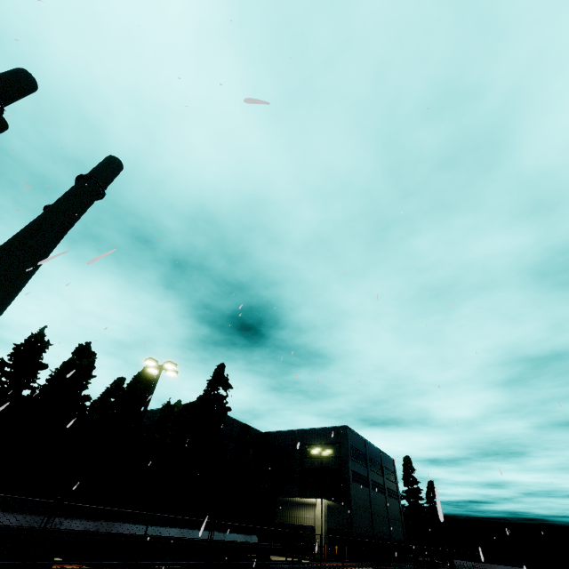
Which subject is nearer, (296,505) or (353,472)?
(296,505)

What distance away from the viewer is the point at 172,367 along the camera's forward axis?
1942 cm

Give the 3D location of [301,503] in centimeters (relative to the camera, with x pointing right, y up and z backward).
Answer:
(205, -2595, -3369)

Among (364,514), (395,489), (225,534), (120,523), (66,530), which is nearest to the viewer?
(66,530)

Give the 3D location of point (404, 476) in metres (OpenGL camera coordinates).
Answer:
(29.66, -47.74, -70.56)

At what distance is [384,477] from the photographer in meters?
51.0

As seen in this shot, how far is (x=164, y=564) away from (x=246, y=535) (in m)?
4.09

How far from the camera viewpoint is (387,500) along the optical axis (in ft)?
160

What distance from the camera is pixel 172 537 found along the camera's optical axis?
962cm

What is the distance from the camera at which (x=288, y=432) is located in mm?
48688

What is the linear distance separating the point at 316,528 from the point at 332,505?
381 cm

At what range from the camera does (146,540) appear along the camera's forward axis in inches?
352

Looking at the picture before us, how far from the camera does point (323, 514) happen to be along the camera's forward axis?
31.7 meters

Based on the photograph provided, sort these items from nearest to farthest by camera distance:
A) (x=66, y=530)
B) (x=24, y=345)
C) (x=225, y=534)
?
(x=66, y=530) → (x=225, y=534) → (x=24, y=345)

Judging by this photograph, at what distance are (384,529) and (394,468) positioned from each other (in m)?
14.4

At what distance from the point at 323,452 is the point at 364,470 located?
50.9ft

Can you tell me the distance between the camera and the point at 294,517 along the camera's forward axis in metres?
33.2

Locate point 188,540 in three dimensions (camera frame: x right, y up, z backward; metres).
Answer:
(-3.37, -9.01, -10.02)

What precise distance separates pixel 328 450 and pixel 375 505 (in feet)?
67.7

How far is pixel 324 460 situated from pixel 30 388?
131 feet

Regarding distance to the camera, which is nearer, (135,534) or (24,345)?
(135,534)

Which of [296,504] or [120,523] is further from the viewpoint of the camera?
[296,504]

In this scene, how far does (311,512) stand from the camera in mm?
32594
